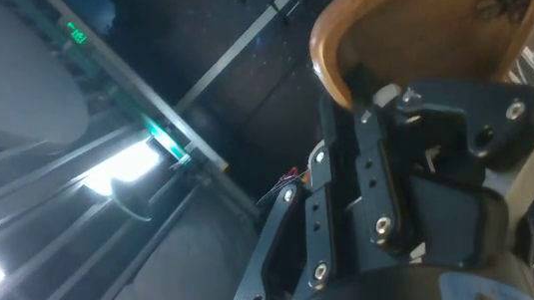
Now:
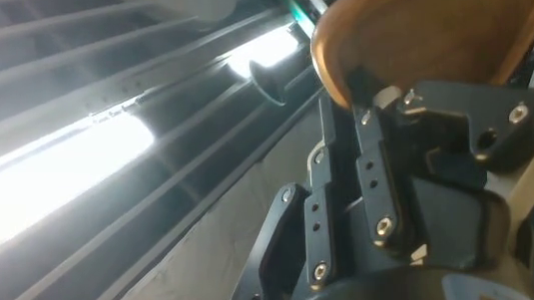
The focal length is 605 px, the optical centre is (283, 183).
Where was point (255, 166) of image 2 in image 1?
[125, 289]
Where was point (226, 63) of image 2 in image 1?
[82, 184]
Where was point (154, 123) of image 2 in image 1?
[5, 258]
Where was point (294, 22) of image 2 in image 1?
[151, 137]
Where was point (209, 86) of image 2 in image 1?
[65, 210]
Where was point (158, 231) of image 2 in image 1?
out of view
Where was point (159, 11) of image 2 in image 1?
[3, 138]
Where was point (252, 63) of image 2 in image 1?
[113, 180]
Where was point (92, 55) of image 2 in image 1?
out of view
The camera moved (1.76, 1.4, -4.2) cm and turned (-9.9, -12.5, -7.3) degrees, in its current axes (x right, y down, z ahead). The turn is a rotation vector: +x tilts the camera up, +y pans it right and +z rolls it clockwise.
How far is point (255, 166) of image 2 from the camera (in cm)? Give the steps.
Match in image 1: (125, 289)
Lens distortion: small
Without the rotation = (125, 289) rotated by (9.9, 12.5, 7.3) degrees = (256, 170)
Parallax in y = 170 − 166 = 4 px, too small to triangulate
Depth ≈ 300.9 cm
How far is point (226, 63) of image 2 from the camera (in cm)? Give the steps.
Match in image 1: (82, 184)
Lens distortion: small
Without the rotation = (82, 184) rotated by (9.9, 12.5, 7.3) degrees = (226, 64)
Parallax in y = 64 − 63 = 1 px, too small to triangulate
Depth ≈ 324.0 cm
